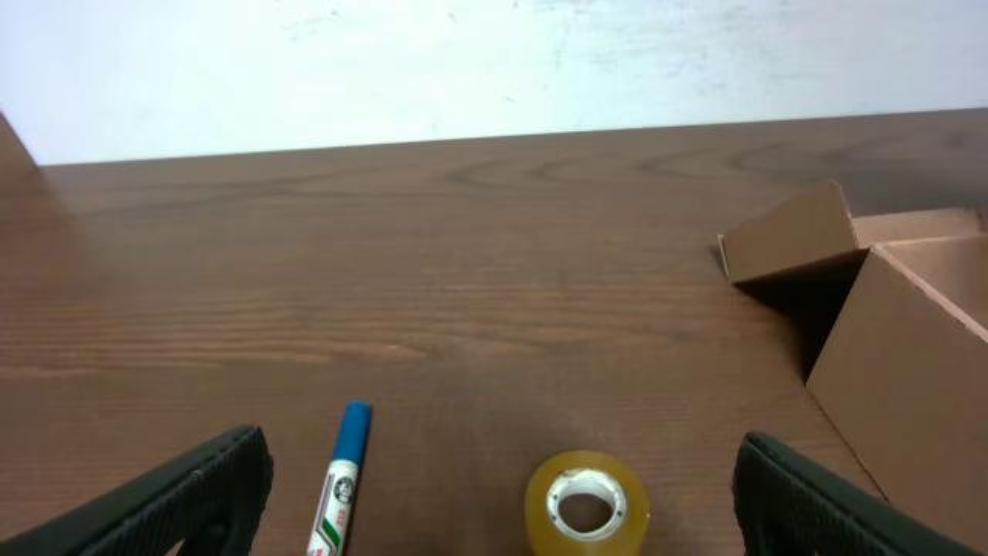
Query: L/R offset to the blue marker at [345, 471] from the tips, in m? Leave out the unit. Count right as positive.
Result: -0.076
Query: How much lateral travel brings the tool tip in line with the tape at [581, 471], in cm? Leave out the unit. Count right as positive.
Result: +4.0
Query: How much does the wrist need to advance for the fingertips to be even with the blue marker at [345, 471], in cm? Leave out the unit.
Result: 11.2
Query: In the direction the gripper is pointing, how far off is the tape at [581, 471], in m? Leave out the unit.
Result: 0.103
